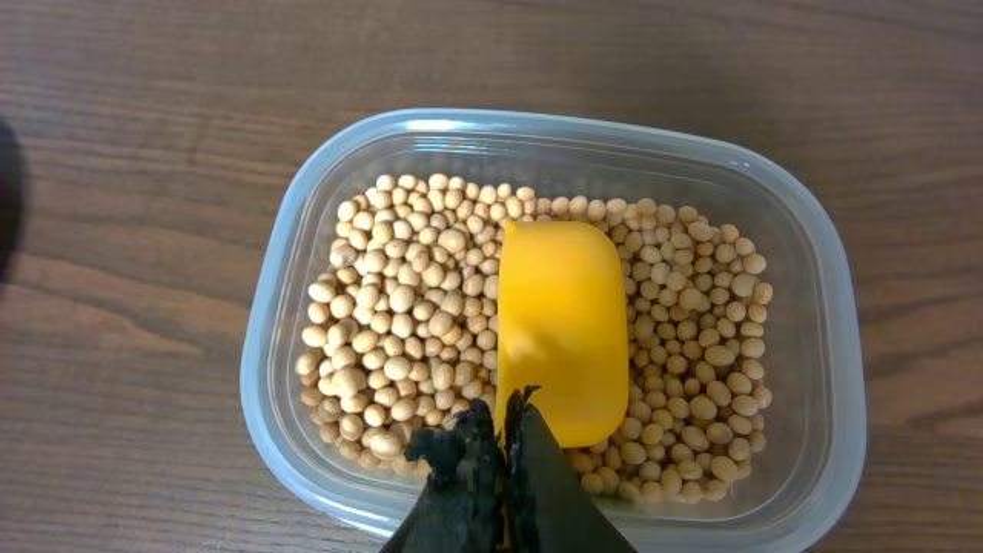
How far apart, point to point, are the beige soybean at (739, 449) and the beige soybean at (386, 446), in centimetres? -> Looks like 10 centimeters.
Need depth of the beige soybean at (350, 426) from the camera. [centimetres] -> It's roughly 14 centimeters from the lens.
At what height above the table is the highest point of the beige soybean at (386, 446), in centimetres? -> Its top is 6 centimeters up.
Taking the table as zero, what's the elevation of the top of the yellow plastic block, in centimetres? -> It reaches 8 centimeters.
